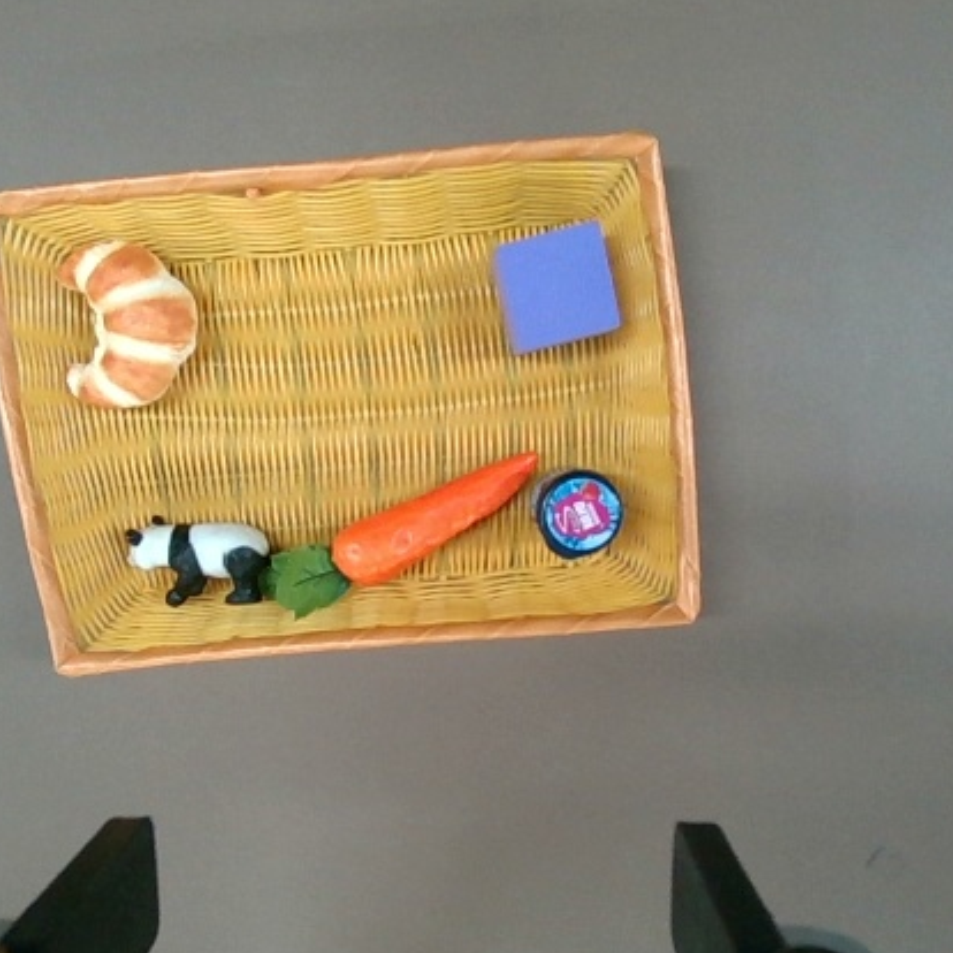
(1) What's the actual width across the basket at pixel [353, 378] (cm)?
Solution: I'd say 27.8 centimetres.
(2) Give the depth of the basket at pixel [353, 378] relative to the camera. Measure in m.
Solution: Roughly 0.570 metres.
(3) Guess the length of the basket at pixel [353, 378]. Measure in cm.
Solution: About 39.7 centimetres, I think.
